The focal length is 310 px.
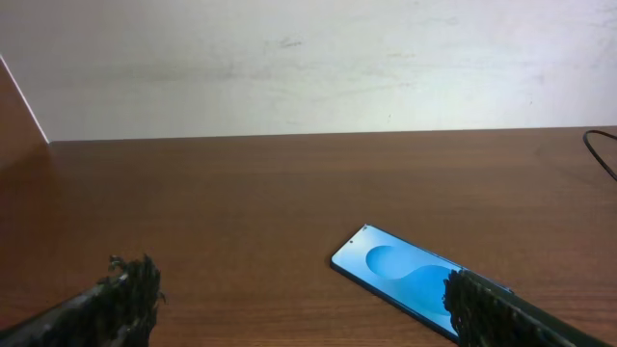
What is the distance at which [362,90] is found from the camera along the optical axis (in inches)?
23.17

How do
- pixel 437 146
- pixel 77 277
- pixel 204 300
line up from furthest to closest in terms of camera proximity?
pixel 437 146, pixel 77 277, pixel 204 300

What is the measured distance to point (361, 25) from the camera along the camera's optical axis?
0.534 m

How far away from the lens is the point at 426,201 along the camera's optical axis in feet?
1.376

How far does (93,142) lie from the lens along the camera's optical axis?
0.639 metres

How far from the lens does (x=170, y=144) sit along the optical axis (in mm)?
614

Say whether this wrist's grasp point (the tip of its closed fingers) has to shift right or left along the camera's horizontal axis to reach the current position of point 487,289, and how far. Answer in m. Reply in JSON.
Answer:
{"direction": "right", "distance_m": 0.048}

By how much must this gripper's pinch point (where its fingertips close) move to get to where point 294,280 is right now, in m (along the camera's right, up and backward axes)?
(-0.014, -0.073, -0.216)

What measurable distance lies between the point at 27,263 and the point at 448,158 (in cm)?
59.1

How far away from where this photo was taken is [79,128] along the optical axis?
63.9cm

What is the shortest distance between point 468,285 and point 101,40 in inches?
26.70

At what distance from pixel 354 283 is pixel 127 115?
22.13 inches

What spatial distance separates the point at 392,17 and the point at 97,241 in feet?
1.795

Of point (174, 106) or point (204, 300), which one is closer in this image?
point (204, 300)

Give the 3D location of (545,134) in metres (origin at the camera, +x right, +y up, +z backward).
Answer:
(0.452, 0.076, -0.594)

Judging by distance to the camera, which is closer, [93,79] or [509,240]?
[509,240]

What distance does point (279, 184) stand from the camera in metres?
0.471

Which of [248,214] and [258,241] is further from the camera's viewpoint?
[248,214]

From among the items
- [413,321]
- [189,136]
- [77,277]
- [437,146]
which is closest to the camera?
[413,321]

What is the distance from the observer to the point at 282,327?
267 mm

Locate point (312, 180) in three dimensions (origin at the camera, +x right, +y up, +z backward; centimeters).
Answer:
(0.5, -1.0, -47.6)

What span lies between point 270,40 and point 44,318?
55.3cm

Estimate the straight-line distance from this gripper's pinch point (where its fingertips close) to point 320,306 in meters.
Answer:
0.208

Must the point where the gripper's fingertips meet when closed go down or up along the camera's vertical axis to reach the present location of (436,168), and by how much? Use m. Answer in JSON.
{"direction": "up", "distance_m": 0.043}

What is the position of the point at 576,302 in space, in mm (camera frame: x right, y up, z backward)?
(239, -115, -277)

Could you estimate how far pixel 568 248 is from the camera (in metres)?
0.336

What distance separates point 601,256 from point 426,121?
0.357 m
